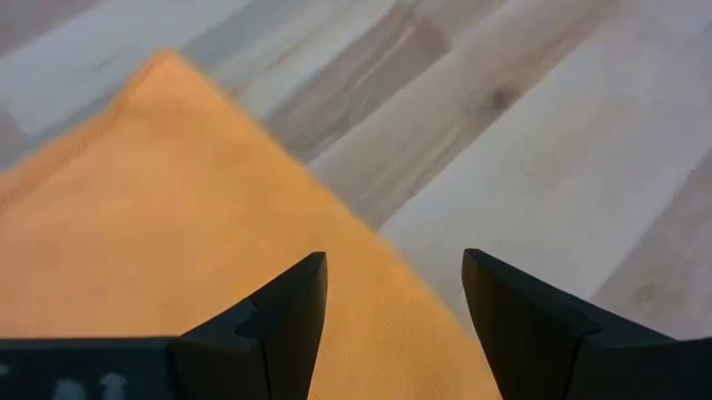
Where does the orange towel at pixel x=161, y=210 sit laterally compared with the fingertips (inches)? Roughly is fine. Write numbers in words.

four inches left

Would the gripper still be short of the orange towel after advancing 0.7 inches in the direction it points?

yes

